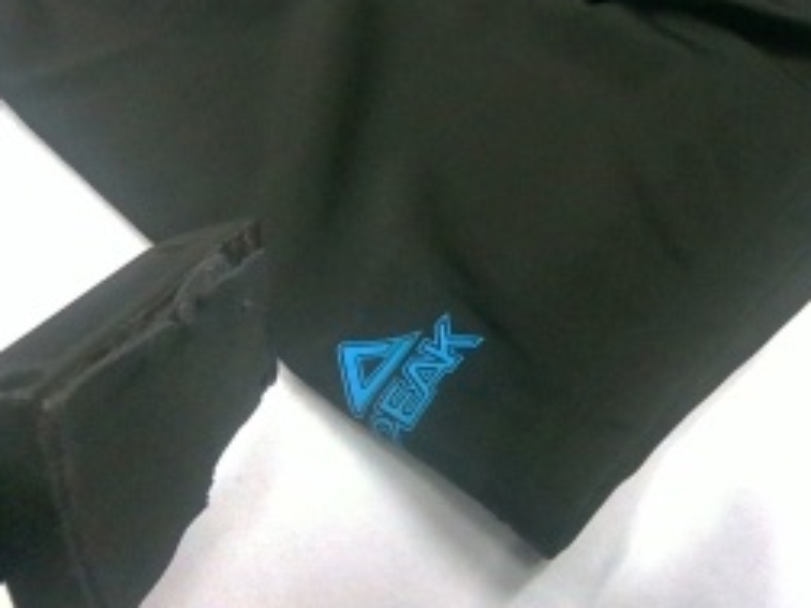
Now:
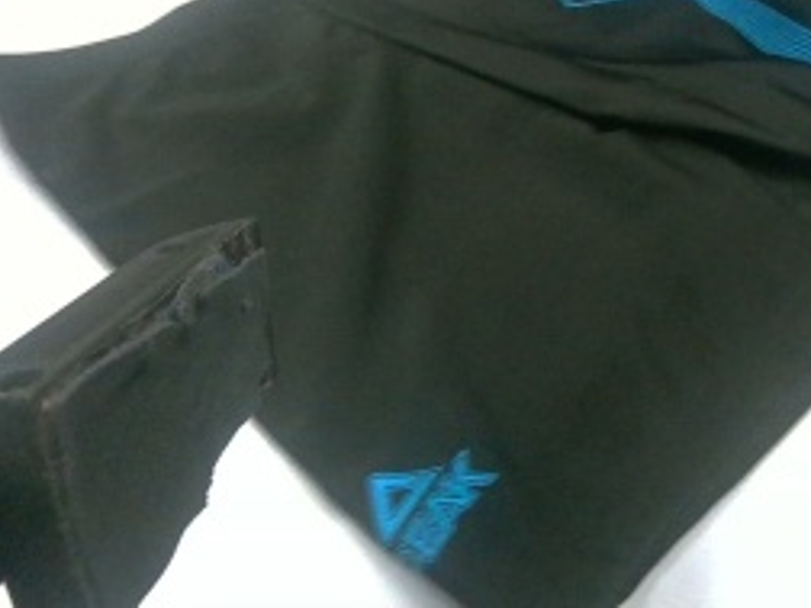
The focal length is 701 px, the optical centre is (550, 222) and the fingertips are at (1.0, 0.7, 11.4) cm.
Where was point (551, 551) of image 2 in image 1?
[549, 418]
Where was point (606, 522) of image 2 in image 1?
[612, 388]
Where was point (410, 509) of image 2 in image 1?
[385, 376]
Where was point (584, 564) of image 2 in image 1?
[586, 431]
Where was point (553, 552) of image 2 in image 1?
[551, 419]
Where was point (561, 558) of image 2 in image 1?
[561, 424]
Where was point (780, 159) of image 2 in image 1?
[790, 33]
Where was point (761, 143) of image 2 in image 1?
[769, 13]
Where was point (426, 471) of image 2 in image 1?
[403, 337]
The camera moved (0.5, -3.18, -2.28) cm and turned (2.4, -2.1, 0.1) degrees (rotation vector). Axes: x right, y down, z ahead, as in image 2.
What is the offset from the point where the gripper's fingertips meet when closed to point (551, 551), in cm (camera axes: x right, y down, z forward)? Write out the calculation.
In image 1: (549, 418)
Lens distortion: small
With the camera's turn undone = (549, 418) rotated by (-2.4, 2.1, -0.1) degrees = (575, 450)
Parallax in y = 450 - 551 = -101 px
Pixels from centre = 450 - 222 = 228 px
Depth = (focal length * move down - pixels from centre * move ahead) / parallax = (701 * (-3.18) - 228 * (-2.28)) / (-101) = (-2229.18 - (-519.84)) / (-101) = -1709.34 / (-101) = 16.9 cm
Right of the camera = (x - centre x) * depth / focal length = (551 - 550) * 16.9 / 701 = 0.0 cm
Down from the camera = (y - centre y) * depth / focal length = (551 - 222) * 16.9 / 701 = 7.9 cm
From the fingertips = (right, down, depth) - fingertips = (0.0, 7.9, 16.9) - (1.0, 0.7, 11.4) = (-1.0, 7.2, 5.5) cm
Is that point where the fingertips would close? no
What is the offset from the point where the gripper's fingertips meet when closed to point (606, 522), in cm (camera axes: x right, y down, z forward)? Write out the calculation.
In image 1: (612, 388)
Lens distortion: small
With the camera's turn undone = (612, 388) rotated by (-2.4, 2.1, -0.1) degrees = (639, 420)
Parallax in y = 420 - 522 = -102 px
Pixels from centre = 420 - 222 = 198 px
Depth = (focal length * move down - pixels from centre * move ahead) / parallax = (701 * (-3.18) - 198 * (-2.28)) / (-102) = (-2229.18 - (-451.44)) / (-102) = -1777.74 / (-102) = 17.4 cm
Right of the camera = (x - centre x) * depth / focal length = (606 - 550) * 17.4 / 701 = 1.4 cm
Down from the camera = (y - centre y) * depth / focal length = (522 - 222) * 17.4 / 701 = 7.4 cm
From the fingertips = (right, down, depth) - fingertips = (1.4, 7.4, 17.4) - (1.0, 0.7, 11.4) = (0.4, 6.7, 6.0) cm
Is that point where the fingertips would close? no
